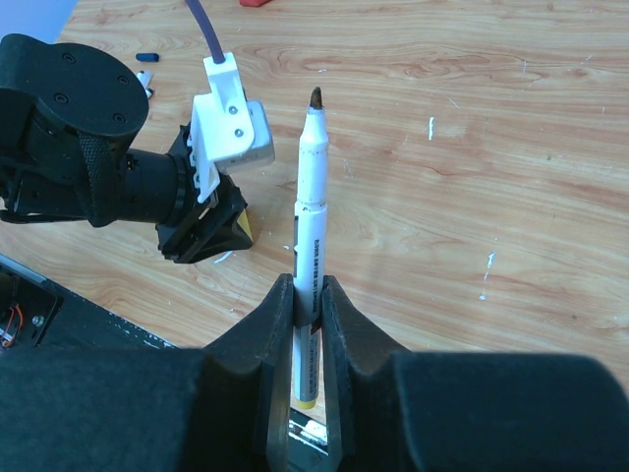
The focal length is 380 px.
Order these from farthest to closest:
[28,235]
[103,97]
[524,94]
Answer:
[28,235] > [524,94] > [103,97]

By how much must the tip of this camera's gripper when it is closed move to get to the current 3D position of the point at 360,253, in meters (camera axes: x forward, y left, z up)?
(0.214, -0.052, 0.001)

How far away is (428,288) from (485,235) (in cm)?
6.7

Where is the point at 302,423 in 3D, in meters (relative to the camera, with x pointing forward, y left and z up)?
(0.334, 0.008, -0.167)

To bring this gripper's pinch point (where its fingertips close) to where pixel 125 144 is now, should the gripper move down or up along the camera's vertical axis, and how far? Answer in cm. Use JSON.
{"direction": "up", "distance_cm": 7.0}

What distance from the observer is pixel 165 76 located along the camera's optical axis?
0.555 m

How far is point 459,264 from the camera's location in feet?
1.076

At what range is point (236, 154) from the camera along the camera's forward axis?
257 millimetres

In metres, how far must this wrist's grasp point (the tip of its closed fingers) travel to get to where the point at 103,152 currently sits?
0.140

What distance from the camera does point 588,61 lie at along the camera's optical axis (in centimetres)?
34.2

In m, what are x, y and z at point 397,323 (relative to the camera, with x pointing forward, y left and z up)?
(0.331, -0.074, -0.078)

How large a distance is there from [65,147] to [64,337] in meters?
0.355

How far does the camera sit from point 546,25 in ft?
1.206

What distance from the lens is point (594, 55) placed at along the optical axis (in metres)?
0.342

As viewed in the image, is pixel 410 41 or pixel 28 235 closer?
pixel 410 41

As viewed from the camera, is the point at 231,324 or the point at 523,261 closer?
the point at 523,261

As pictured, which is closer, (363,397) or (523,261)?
(363,397)

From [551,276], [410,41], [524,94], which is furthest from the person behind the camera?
[410,41]

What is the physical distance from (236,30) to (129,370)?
1.918 ft

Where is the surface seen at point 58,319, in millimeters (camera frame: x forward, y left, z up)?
(478, 320, -108)

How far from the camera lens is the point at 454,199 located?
0.347m

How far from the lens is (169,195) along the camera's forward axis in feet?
0.960

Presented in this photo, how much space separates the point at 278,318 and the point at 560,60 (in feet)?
1.288

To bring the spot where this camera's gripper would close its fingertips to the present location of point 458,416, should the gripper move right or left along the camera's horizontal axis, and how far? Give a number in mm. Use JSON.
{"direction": "right", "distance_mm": 18}

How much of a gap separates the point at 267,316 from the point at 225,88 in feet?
0.648

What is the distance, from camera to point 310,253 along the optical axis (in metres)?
0.119

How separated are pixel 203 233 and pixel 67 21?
26.57 inches
